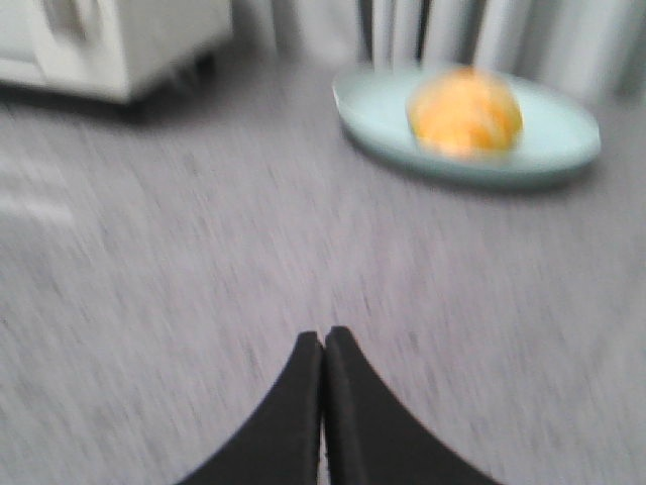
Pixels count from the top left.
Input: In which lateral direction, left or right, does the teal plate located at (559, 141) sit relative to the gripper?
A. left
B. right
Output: B.
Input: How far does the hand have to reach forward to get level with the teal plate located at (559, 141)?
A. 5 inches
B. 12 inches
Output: B.
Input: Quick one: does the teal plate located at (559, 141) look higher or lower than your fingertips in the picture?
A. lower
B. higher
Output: B.
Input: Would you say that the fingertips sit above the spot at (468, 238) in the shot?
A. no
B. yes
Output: A.
